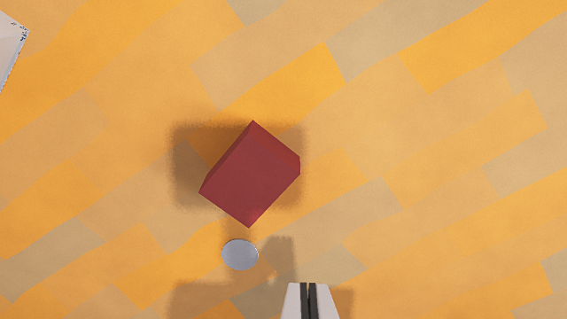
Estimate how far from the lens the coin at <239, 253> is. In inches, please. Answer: 11.1 inches.
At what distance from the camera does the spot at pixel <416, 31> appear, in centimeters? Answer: 22.2 centimeters.
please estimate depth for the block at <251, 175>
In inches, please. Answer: 9.1 inches.
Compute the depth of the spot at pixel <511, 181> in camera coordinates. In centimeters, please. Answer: 25.6 centimeters.
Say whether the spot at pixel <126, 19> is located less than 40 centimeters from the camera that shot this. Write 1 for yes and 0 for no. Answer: 1
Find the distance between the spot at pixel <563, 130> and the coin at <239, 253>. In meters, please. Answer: 0.218 meters.
